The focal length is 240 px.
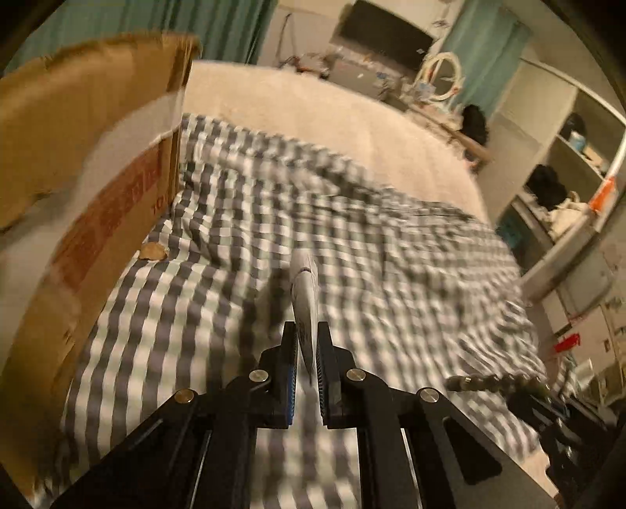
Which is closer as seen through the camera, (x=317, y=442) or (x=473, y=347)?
(x=317, y=442)

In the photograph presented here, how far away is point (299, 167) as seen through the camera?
253mm

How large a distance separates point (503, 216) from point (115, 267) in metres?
2.64

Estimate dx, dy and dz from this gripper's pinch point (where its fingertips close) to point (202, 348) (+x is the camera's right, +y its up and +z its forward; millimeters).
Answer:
(-61, -14, 1)

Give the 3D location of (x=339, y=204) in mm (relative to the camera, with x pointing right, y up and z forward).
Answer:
(39, 69, 257)

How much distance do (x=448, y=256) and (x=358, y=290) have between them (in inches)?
5.75

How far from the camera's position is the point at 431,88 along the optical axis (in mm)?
1443

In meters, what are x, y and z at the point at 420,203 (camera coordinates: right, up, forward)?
(0.163, 0.090, 0.302)

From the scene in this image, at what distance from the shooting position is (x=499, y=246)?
286mm

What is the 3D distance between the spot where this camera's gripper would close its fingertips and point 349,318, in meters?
0.07

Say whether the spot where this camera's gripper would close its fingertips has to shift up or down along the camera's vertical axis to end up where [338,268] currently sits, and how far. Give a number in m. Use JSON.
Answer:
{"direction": "up", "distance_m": 0.034}

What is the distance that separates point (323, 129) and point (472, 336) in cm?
31.9

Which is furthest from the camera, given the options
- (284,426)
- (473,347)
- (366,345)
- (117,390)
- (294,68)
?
(294,68)

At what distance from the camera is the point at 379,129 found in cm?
34.1

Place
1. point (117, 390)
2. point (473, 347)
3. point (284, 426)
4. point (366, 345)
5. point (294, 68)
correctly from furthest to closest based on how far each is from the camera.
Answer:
point (294, 68), point (473, 347), point (366, 345), point (117, 390), point (284, 426)

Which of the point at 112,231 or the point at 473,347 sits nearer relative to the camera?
the point at 112,231

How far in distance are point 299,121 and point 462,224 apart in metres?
0.26

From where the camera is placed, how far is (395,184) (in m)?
0.30

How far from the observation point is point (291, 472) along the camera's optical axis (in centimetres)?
10.3

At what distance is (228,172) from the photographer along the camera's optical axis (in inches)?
8.72

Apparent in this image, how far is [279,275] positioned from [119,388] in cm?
14.3

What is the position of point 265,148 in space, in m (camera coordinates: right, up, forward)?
(-0.043, 0.134, 0.245)

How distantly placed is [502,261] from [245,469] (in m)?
0.40

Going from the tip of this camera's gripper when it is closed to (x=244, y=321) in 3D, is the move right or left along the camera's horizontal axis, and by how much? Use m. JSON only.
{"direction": "left", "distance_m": 0.040}

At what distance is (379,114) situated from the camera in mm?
366

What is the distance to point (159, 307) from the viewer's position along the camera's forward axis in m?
0.13
